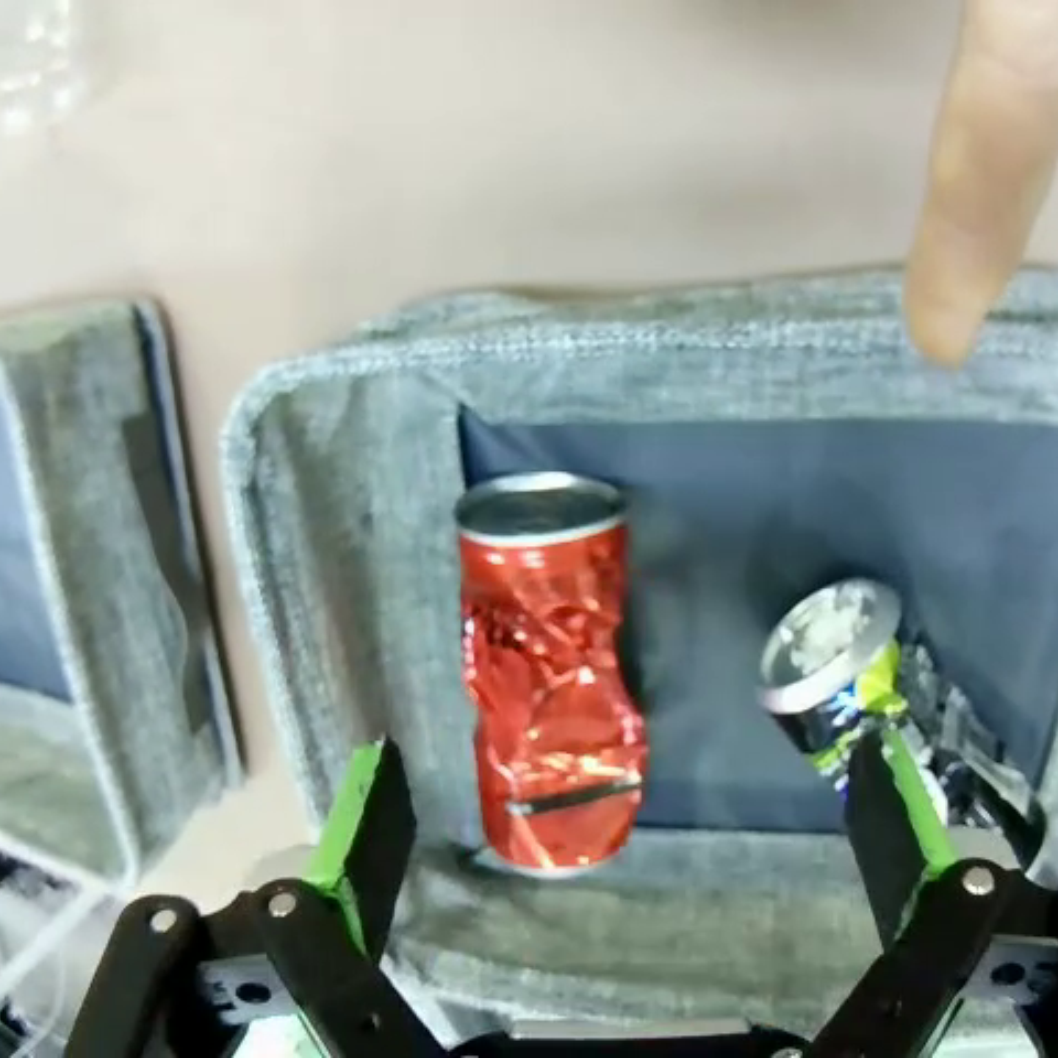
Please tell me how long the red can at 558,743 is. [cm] 13.0 cm
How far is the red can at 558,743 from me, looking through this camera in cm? 24.6 cm
